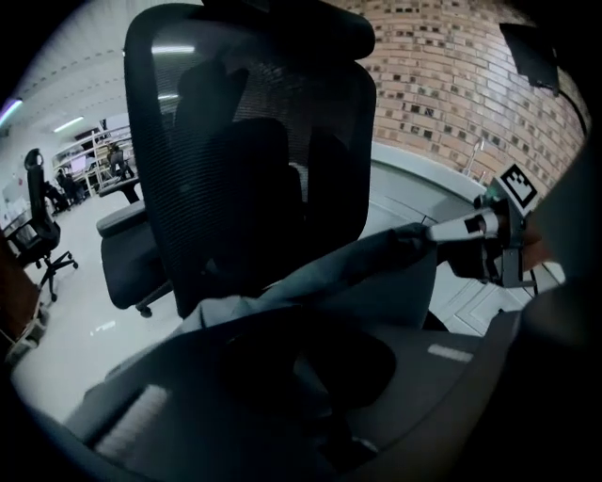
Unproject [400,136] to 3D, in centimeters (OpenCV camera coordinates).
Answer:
(58.1, -60.3, 61.5)

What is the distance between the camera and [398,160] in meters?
0.309

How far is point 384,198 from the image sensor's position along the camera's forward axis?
41.0 centimetres

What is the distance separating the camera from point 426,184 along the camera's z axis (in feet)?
0.991

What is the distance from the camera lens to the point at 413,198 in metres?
0.345

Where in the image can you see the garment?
(357, 274)

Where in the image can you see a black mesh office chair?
(253, 141)

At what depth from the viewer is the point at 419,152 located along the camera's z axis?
58.3cm

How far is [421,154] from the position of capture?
0.582m

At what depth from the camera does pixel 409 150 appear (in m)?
0.616

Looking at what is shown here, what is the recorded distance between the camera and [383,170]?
0.372 metres
